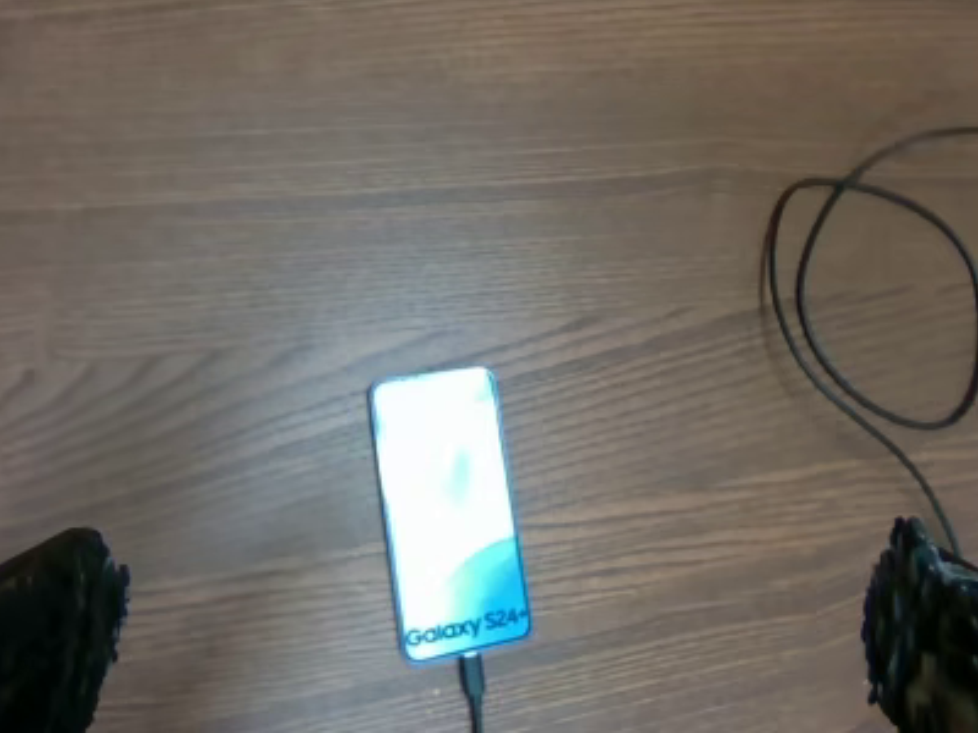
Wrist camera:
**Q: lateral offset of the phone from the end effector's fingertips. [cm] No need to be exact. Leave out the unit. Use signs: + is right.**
-3

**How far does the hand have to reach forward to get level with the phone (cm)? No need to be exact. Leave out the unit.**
27

